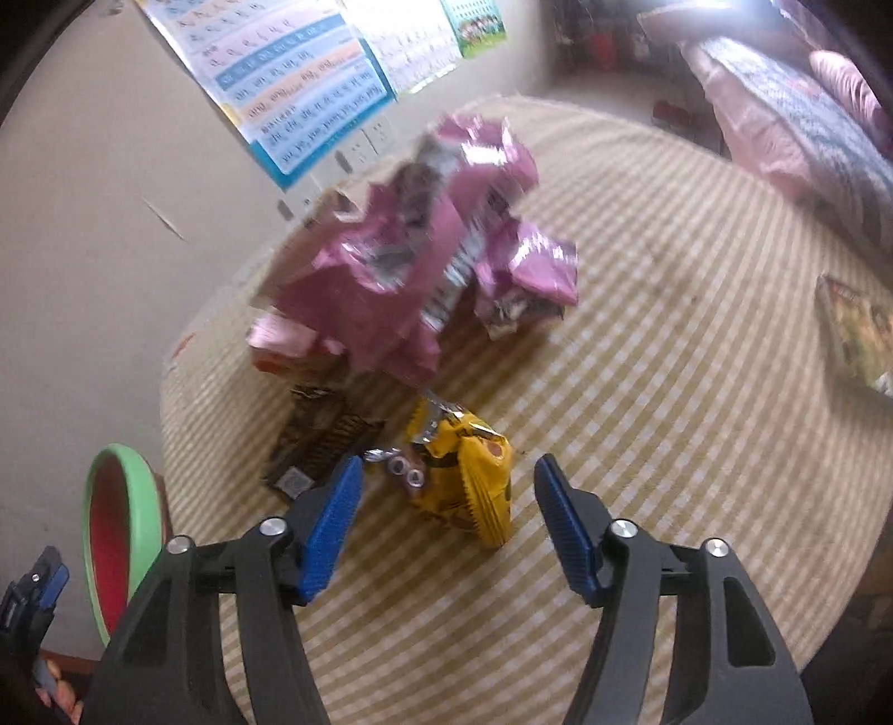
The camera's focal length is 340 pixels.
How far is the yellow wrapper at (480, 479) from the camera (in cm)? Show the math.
Real size ≈ 2.7 cm
Edge pixels: (426, 479), (510, 479)
Size in the image = 510 − 426 = 84 px
Distance = focal length × real size / size in the image = 340 × 2.7 / 84 = 10.9 cm
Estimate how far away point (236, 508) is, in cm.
17.4
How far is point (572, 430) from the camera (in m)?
0.137
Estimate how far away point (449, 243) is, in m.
0.122
